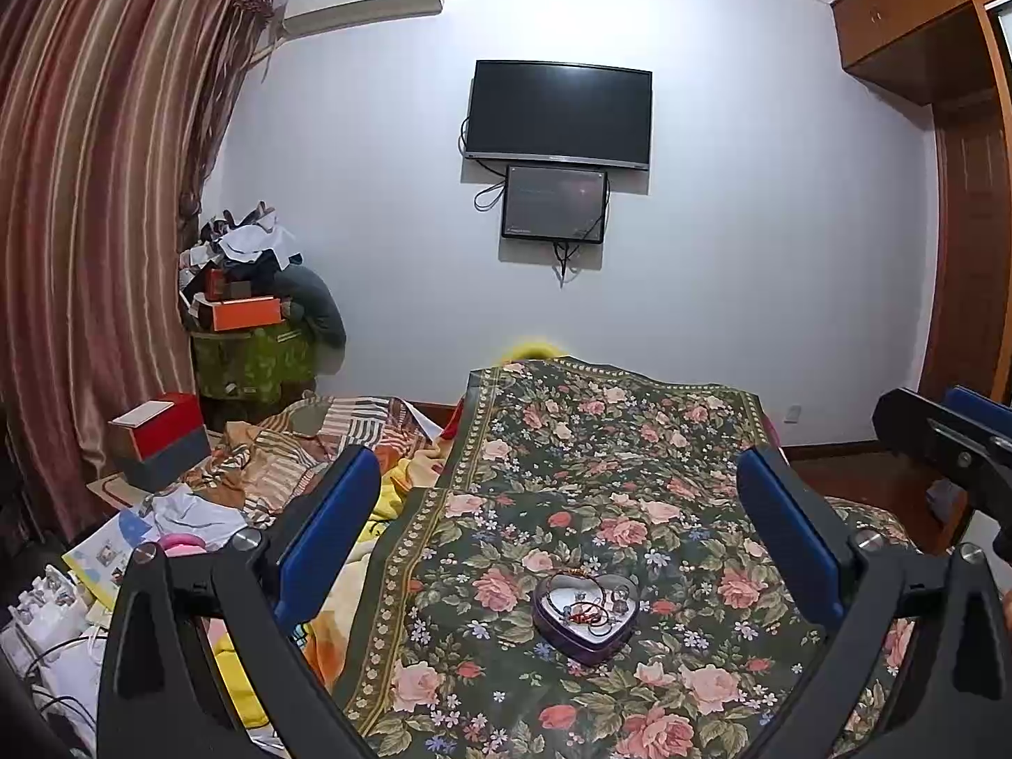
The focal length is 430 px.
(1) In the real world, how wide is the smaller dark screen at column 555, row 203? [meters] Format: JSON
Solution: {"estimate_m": 0.407}
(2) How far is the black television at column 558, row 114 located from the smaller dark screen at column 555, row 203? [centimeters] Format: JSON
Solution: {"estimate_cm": 36.8}
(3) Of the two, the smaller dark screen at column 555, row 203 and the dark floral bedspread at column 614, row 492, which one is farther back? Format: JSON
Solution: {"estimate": "smaller dark screen"}
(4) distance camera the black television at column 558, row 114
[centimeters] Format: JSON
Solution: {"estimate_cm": 155.0}
